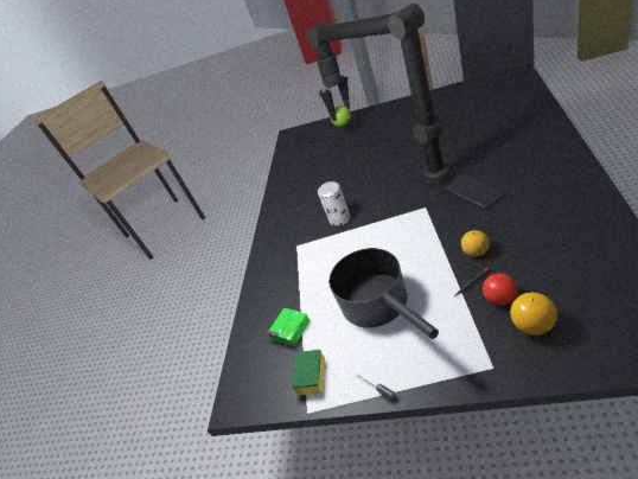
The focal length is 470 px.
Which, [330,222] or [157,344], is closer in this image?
[330,222]

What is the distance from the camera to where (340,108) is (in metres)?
1.673

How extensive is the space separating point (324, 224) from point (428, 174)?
0.340 metres

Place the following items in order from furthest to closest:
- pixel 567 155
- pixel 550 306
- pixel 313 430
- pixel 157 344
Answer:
pixel 157 344
pixel 313 430
pixel 567 155
pixel 550 306

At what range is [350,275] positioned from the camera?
119.0 cm

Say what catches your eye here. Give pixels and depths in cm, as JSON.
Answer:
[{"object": "box", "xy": [288, 326], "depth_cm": 113.7}, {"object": "can", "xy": [333, 204], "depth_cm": 134.7}, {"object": "pot", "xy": [370, 282], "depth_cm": 119.2}, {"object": "phone", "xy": [474, 191], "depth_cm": 131.5}]

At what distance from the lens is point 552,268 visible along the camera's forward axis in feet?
3.473

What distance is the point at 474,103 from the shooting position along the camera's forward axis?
1.664 meters

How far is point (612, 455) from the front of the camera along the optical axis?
4.250ft

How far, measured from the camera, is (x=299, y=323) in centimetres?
113.4

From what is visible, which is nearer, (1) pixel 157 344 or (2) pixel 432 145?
(2) pixel 432 145

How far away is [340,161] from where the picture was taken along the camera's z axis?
5.458ft

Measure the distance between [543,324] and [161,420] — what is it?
1.518 meters

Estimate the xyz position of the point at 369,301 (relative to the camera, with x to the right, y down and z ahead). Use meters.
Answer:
(0.110, 0.135, 1.030)

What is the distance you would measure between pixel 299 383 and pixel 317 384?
0.040m

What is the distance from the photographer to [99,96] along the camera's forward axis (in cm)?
261.4

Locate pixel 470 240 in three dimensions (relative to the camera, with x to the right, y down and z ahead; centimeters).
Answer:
(35.7, 0.2, 112.2)

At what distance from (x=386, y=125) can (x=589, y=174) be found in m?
0.734
